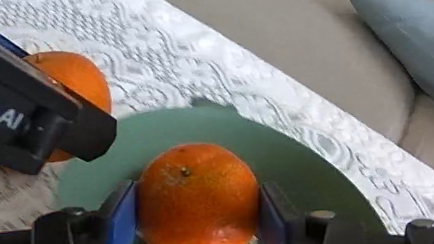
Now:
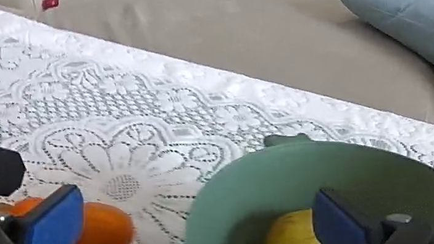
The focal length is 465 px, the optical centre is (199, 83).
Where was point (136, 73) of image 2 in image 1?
[116, 2]
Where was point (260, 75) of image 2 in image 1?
[237, 38]
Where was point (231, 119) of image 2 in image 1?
[188, 72]
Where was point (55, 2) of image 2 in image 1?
out of view
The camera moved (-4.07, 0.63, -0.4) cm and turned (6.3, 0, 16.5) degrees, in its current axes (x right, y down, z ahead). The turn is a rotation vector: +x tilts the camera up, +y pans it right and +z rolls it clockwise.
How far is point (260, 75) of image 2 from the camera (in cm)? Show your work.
In image 1: (237, 38)
Lens distortion: small
With the camera's turn undone = (237, 38) rotated by (-6.3, 0, -16.5) degrees = (230, 80)
Disparity in x = 230 − 260 = -30 px
Pixels from centre = 230 − 199 = 31 px
Depth = (focal length × move right − pixels from centre × move ahead) / disparity = (465 × (-4.07) − 31 × (-0.4)) / (-30) = (-1892.55 − (-12.4)) / (-30) = -1880.15 / (-30) = 62.7 cm
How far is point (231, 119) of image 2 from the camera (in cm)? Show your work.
In image 1: (188, 72)
Lens distortion: small
With the camera's turn undone = (188, 72) rotated by (-6.3, 0, -16.5) degrees = (193, 126)
Disparity in x = 193 − 231 = -38 px
Pixels from centre = 193 − 199 = -6 px
Depth = (focal length × move right − pixels from centre × move ahead) / disparity = (465 × (-4.07) − (-6) × (-0.4)) / (-38) = (-1892.55 − 2.4) / (-38) = -1894.95 / (-38) = 49.9 cm
